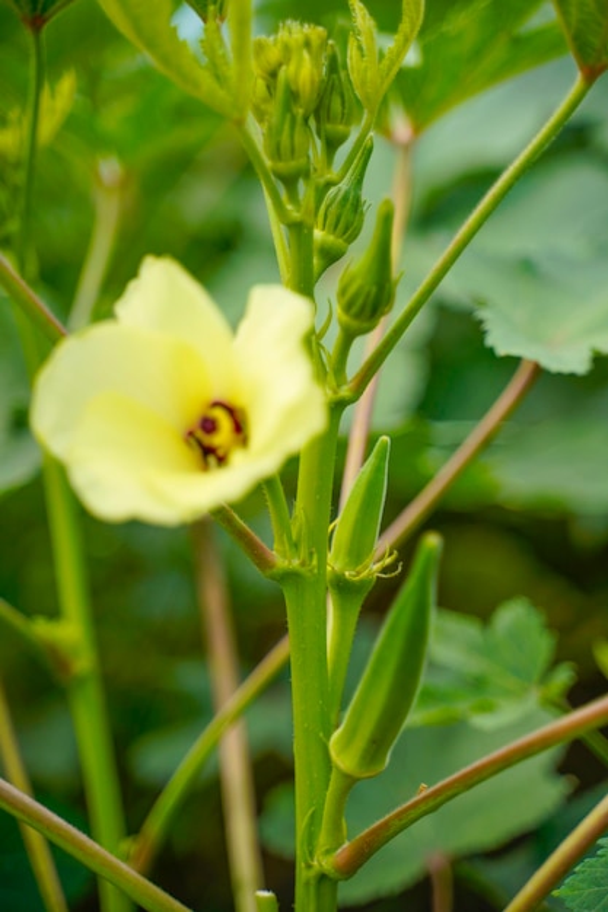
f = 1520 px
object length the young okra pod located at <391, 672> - 68 millimeters
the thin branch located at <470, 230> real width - 4 millimeters
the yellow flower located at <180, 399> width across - 64 millimeters
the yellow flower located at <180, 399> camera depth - 367 millimeters
